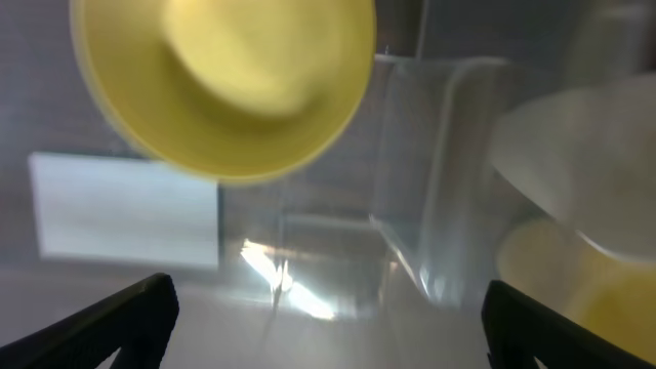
[INFO] hand-frame displacement to the yellow bowl at pixel (236, 147): Left by 5 centimetres / up by 2 centimetres / forward by 9 centimetres
